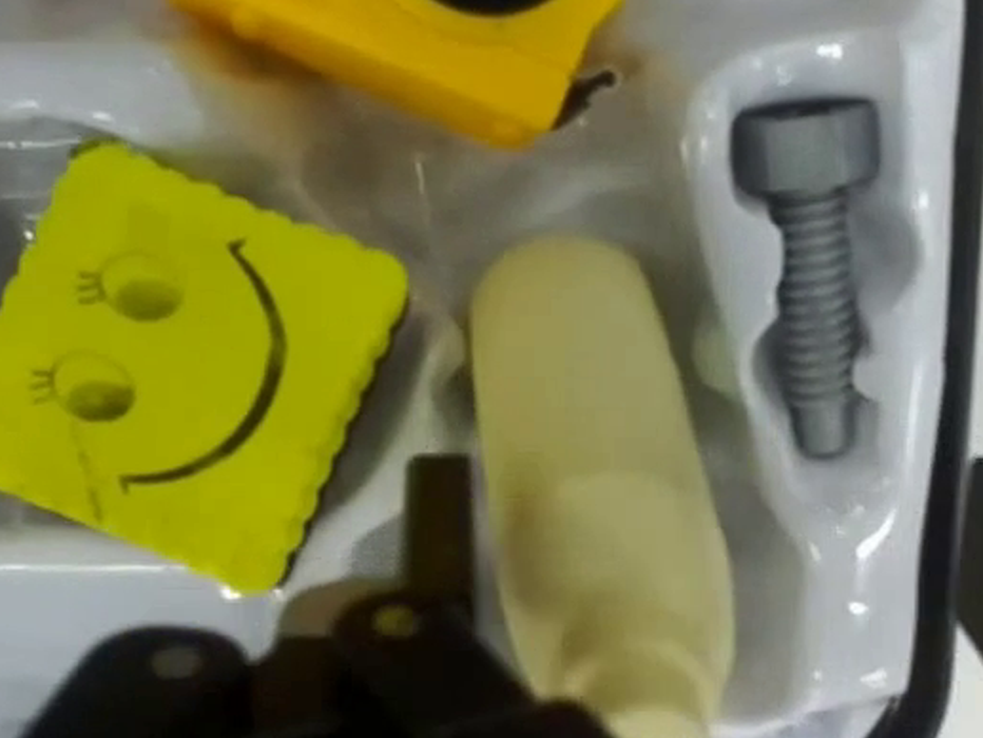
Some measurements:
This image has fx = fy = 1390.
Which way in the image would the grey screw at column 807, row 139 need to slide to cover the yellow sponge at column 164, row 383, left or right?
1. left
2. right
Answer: 1
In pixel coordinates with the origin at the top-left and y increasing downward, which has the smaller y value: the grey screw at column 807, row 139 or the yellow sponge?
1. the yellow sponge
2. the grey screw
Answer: 2
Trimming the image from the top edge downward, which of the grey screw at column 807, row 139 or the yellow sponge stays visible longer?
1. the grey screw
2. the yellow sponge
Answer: 2
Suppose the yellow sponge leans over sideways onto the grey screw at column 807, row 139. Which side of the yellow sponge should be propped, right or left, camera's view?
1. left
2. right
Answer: 2
